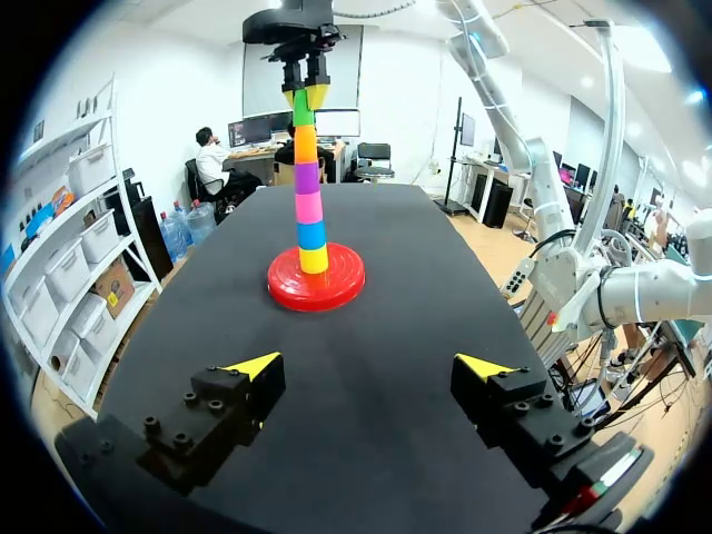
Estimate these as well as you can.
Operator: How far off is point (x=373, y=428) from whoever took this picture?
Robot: 20.5 cm or so.
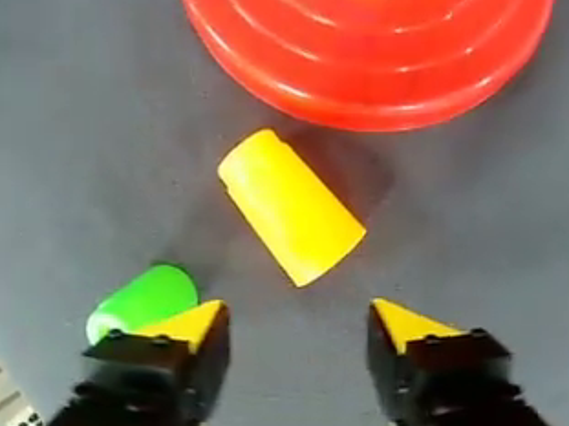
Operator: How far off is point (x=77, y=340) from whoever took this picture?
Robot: 18.9 cm or so.
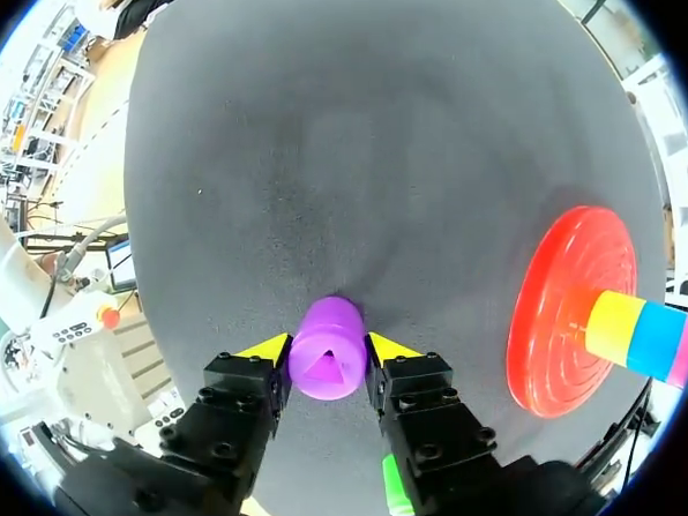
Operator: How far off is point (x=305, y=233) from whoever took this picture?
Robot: 13.2 cm or so.
